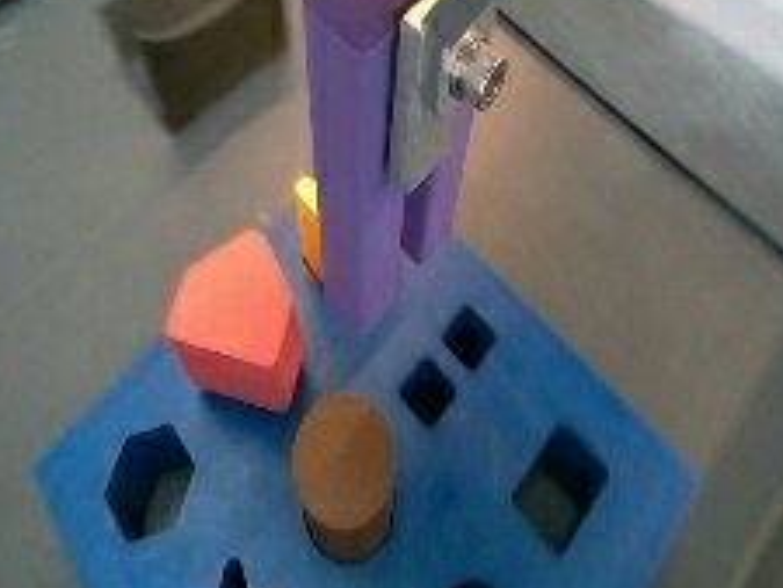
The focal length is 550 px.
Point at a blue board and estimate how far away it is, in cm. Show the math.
Location: (523, 429)
Edge pixels: (60, 443), (662, 443)
Size in the image = 662 - 60 = 602 px
Actual size ≈ 29.6 cm
Distance from the camera = focal length · actual size / size in the image = 550 · 29.6 / 602 = 27.0 cm
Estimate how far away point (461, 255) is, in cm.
31.1
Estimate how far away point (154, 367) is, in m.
0.29
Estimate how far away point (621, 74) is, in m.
0.41
